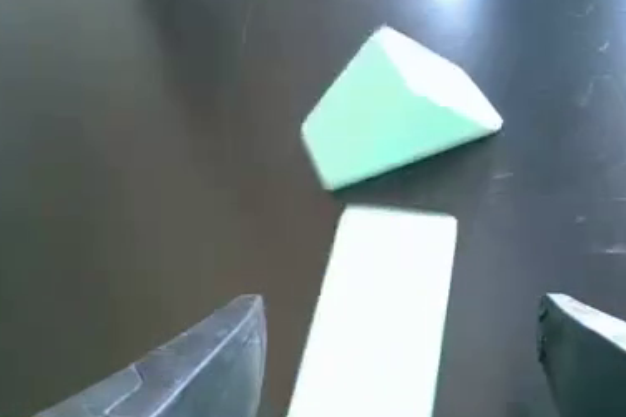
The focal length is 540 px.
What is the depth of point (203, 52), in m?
0.215
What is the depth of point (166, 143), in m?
0.188
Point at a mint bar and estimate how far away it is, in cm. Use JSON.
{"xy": [374, 338], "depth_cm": 12.3}
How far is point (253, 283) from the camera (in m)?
0.153
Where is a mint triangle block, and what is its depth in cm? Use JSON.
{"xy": [396, 107], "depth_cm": 15.6}
